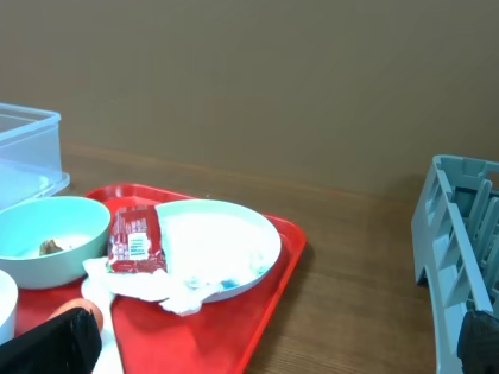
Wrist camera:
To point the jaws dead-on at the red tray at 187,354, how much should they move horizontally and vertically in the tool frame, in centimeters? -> left 7.3 centimeters, then down 18.1 centimeters
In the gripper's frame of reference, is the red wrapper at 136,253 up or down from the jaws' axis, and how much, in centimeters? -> down 13.7 centimeters
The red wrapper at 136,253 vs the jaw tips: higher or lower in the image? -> higher
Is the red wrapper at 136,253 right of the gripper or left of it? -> left
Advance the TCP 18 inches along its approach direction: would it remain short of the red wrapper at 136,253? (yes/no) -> no
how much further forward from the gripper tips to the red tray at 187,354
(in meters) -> around 0.154 meters
